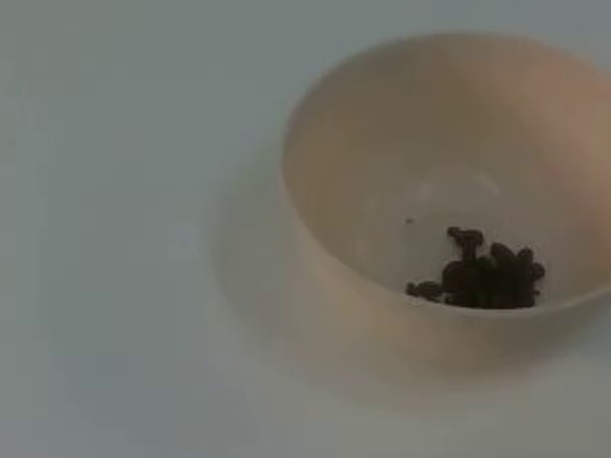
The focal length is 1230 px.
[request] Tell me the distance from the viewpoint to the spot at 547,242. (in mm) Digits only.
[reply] 520
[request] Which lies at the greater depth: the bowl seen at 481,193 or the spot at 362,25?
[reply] spot at 362,25
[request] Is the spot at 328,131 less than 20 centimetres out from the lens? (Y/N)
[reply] N
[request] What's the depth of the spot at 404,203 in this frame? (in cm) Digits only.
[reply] 52.9
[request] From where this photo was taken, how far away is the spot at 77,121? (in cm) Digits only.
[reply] 57.2
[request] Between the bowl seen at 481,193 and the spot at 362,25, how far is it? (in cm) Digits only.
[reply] 13.1
